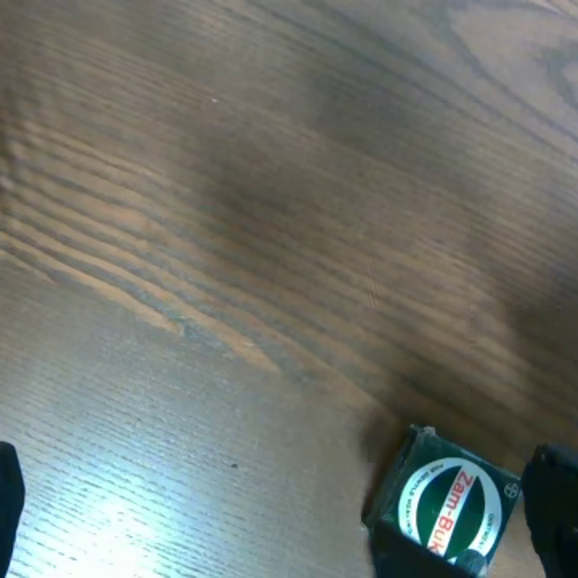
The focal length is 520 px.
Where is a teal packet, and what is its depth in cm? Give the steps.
Pixel: (445, 498)
Edges: (387, 473), (506, 526)
Apparent size = sqrt((506 - 387)^2 + (526 - 473)^2) = 130 px
True size: about 6.5 cm
Distance from the camera = focal length * true size / apparent size = 520 * 6.5 / 130 = 26.0 cm
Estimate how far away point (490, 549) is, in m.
0.266
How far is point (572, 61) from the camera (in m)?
0.341
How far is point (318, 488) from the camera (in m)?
0.287
